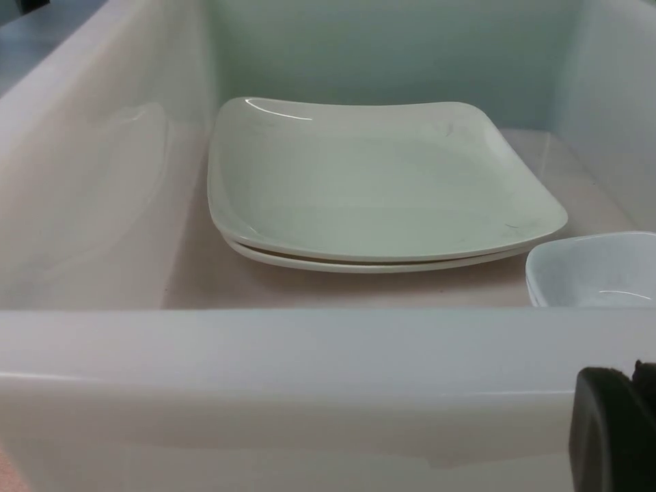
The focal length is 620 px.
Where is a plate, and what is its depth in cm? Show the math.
Position in the image: (348, 183)
Edges: (208, 178), (542, 185)
Span in the image = √((542 − 208)² + (185 − 178)²) = 334 px
Real span ≈ 24.2 cm
Depth = focal length × real span ÷ span in the image = 620 × 24.2 ÷ 334 = 44.9 cm
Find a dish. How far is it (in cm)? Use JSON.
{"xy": [622, 268], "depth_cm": 38.3}
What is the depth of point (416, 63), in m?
0.579
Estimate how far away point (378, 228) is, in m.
0.426
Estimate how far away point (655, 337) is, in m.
0.141
